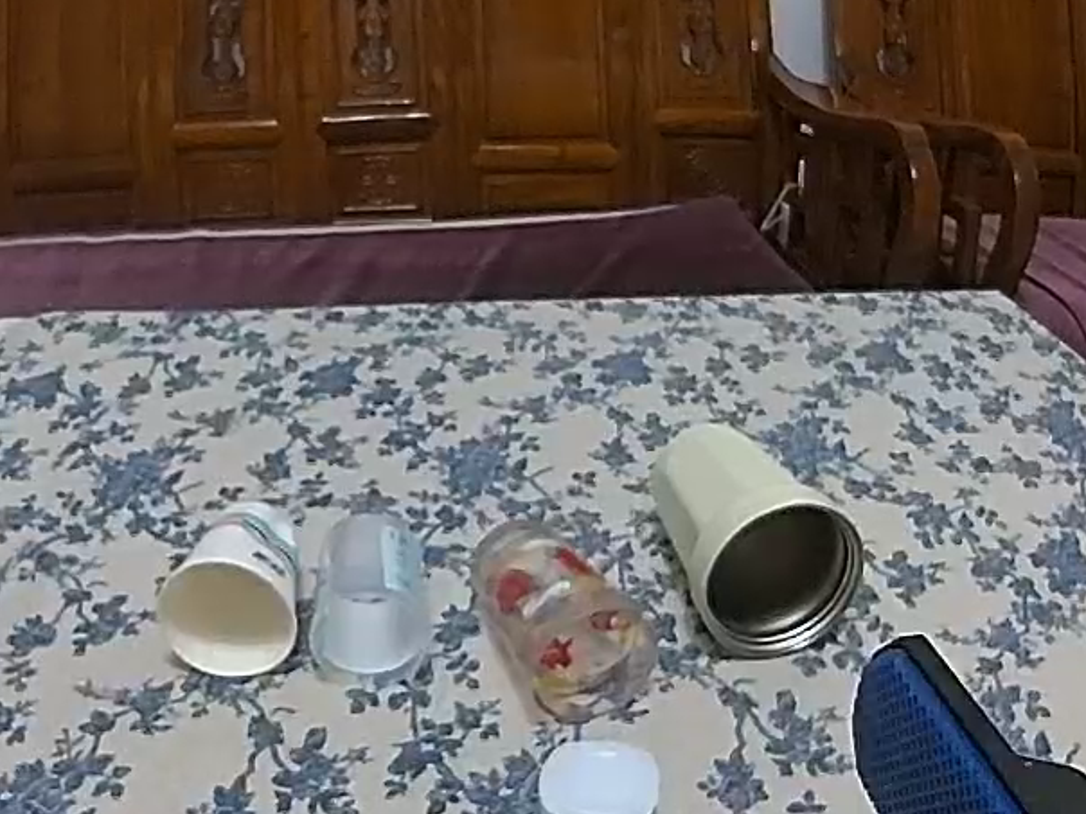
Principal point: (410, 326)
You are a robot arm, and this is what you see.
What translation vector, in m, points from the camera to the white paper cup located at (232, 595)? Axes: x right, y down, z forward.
[-0.091, 0.125, 0.536]

